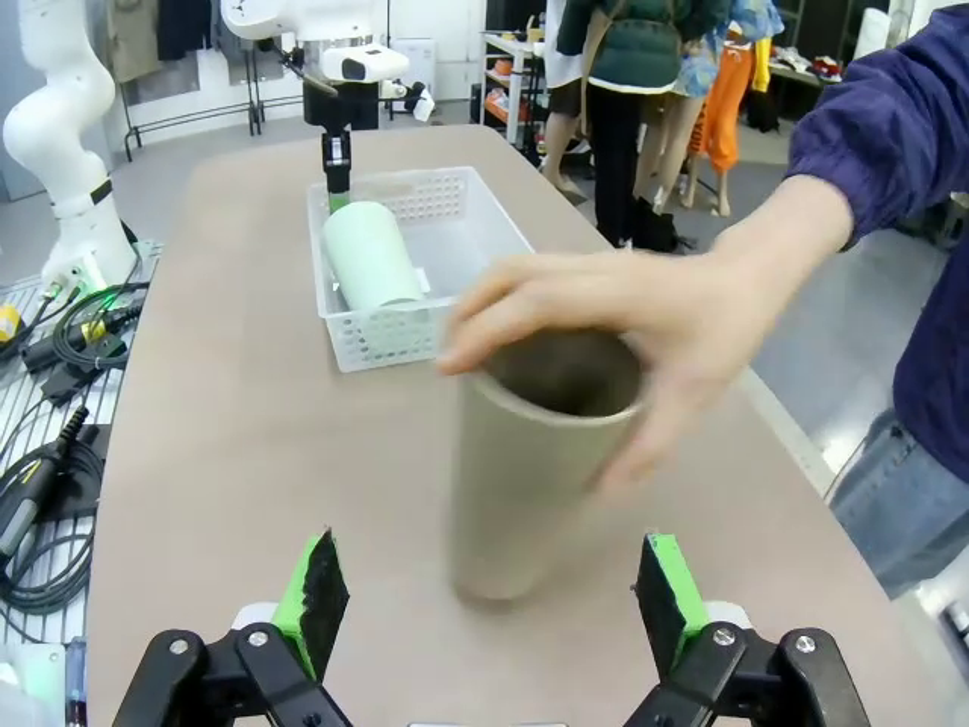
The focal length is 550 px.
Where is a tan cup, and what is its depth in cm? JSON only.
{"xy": [530, 470], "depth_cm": 23.1}
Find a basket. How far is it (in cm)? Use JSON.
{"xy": [456, 227], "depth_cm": 70.5}
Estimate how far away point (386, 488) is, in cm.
40.7
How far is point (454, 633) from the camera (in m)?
0.33
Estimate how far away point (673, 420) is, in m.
0.21
